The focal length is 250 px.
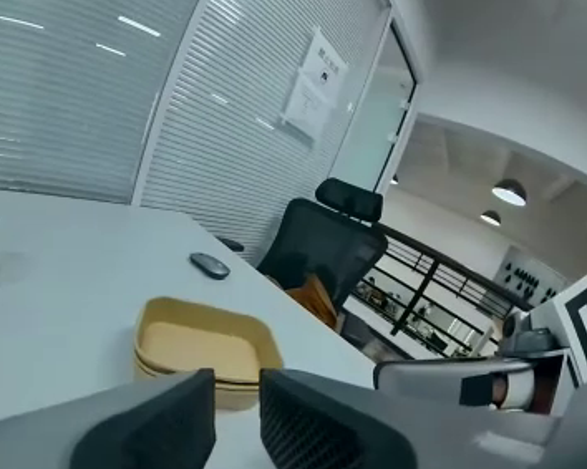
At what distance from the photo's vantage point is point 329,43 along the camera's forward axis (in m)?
1.10

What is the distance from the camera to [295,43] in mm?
964

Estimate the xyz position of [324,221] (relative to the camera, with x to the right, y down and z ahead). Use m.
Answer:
(0.148, -0.064, 1.230)

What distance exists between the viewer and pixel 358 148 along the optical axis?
178.3 centimetres

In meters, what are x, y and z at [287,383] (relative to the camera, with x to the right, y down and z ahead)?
(0.000, 0.056, 0.086)

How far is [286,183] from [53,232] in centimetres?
106.3

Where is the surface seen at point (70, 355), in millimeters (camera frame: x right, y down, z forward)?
(-231, 130, 180)

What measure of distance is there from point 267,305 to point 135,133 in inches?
25.36

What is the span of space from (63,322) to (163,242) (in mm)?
356

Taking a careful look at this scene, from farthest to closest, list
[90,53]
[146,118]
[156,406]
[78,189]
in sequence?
[146,118] → [78,189] → [90,53] → [156,406]

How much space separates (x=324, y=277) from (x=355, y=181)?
105.1 cm

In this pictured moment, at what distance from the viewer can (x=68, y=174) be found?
526 mm

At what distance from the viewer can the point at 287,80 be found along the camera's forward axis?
1016 mm

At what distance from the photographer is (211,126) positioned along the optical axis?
0.84m

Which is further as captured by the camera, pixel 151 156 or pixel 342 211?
pixel 342 211

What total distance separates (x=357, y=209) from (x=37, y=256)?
4.092ft

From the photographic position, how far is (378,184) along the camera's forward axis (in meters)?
2.31

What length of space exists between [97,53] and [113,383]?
78.3 centimetres

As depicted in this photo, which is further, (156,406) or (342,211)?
(342,211)

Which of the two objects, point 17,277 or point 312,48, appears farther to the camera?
point 312,48

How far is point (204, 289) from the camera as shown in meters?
0.45

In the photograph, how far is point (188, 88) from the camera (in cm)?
71.2

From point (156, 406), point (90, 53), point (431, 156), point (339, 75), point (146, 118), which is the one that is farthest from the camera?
point (431, 156)
